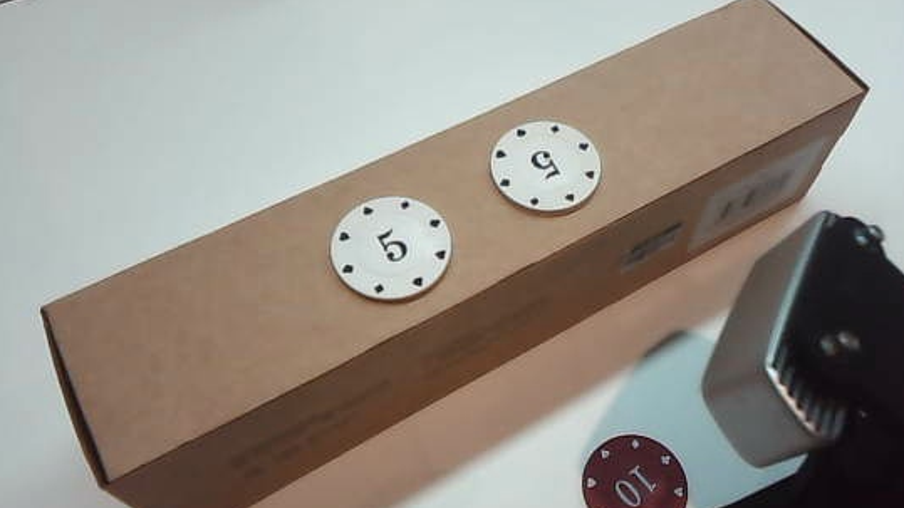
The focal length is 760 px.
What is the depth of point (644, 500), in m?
0.279
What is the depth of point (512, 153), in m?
0.265
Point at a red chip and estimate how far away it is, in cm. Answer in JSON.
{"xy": [631, 475], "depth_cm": 28.3}
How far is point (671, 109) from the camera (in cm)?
28.1
